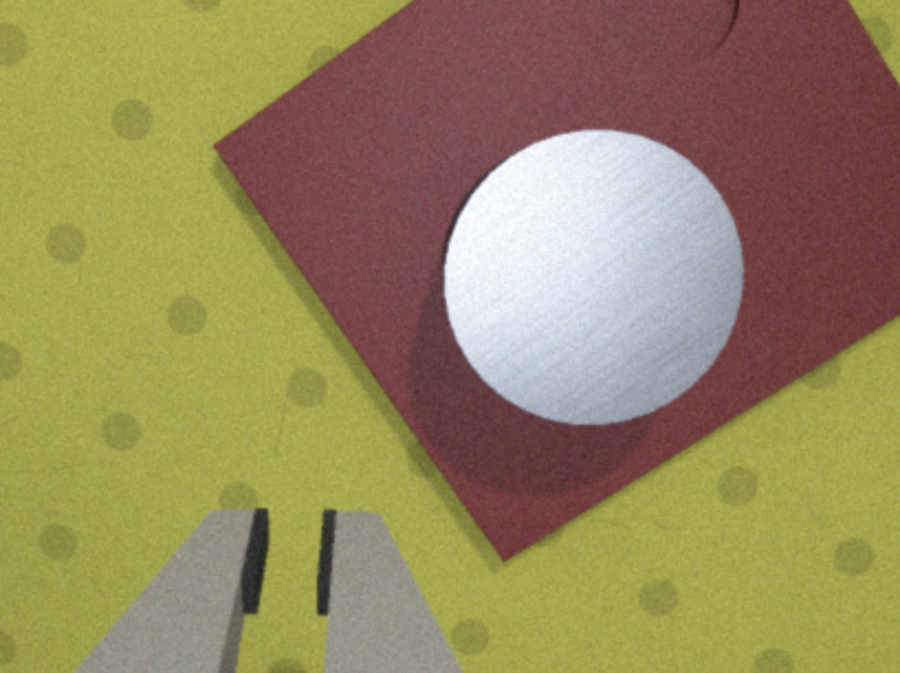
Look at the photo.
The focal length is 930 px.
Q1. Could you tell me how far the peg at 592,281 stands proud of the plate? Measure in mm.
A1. ~34 millimeters.

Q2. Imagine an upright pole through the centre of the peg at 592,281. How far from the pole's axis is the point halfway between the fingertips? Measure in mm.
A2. ~55 millimeters.

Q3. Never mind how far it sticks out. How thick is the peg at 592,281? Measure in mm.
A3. ~52 millimeters.

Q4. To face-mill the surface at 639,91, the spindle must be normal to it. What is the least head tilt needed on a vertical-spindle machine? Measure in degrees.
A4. ~0 deg.

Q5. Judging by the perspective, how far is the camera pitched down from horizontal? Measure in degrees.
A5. ~81 deg.

